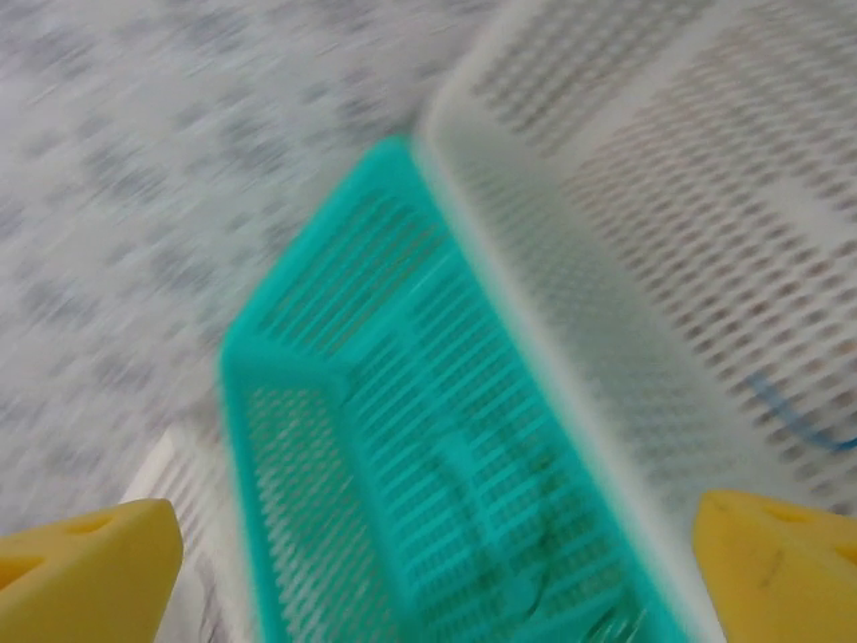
Query: Looking at the gripper, is the white basket at (x=640, y=161) off to its left or its right?
Result: right
Query: How far left or right should I steer the arm to line up with the teal basket at (x=423, y=505), in inches? Just the number. Positive means left.
Result: +0.2
Query: In the gripper frame, how far must I translate up or down so I'm aligned with the white basket at (x=640, y=161), in inches? Just the number. Count down as positive.
Result: -0.9
Query: how much further does the gripper need to advance to be level with the white basket at (x=640, y=161)
Measure in inches. Just the number.
Result: 11.1
Query: What distance along the pointing axis separates the jaws from the teal basket at (x=423, y=505), in inches? Just the number.
Result: 9.1
